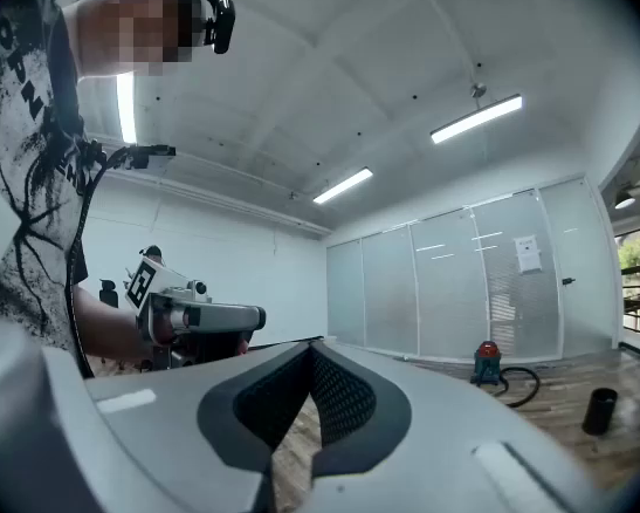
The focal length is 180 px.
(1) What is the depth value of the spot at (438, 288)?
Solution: About 253.5 cm.
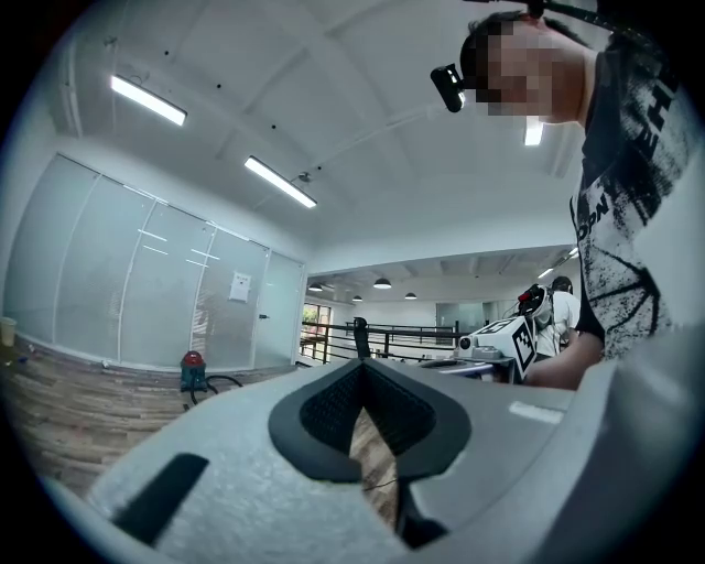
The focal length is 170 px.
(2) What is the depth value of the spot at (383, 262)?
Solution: About 293.0 cm.
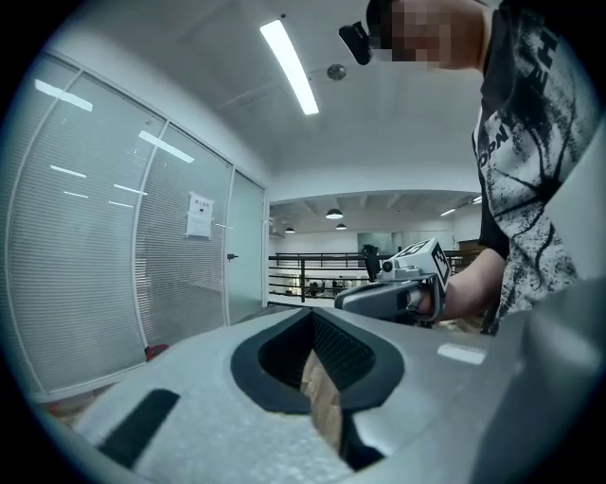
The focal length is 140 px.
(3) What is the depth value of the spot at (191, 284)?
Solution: About 126.4 cm.
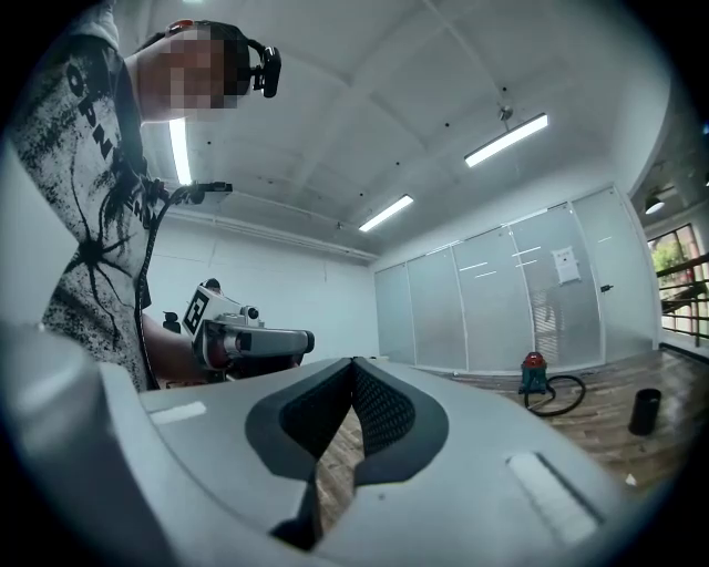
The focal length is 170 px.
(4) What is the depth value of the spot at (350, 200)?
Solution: About 363.7 cm.
